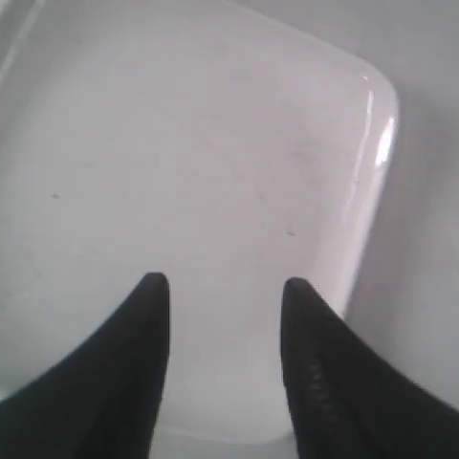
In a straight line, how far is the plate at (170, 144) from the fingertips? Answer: 186 mm away.
